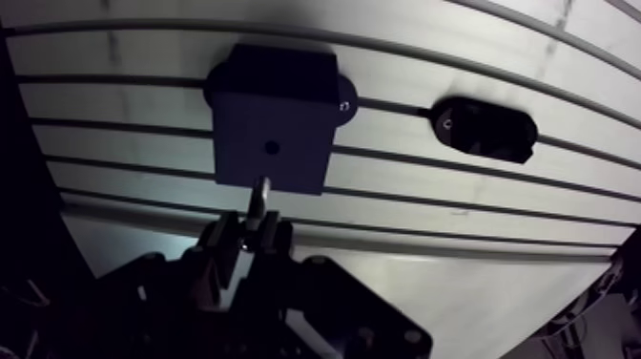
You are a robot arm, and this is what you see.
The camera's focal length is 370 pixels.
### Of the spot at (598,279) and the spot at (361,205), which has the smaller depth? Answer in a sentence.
From the camera's viewpoint, the closer of the spot at (598,279) and the spot at (361,205) is the spot at (361,205).

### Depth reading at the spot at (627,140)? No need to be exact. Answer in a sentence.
The estimated depth of the spot at (627,140) from the camera is 287 millimetres.

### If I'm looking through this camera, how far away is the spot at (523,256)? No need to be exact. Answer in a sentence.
The estimated depth of the spot at (523,256) from the camera is 425 millimetres.

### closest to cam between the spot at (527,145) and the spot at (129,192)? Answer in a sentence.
Of the spot at (129,192) and the spot at (527,145), the one nearer the lens is the spot at (527,145).

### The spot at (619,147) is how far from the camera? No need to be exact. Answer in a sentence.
Relative to the camera, the spot at (619,147) sits at a depth of 294 millimetres.

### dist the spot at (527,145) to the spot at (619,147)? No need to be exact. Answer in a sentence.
Between the spot at (527,145) and the spot at (619,147), the distance is 160 millimetres.

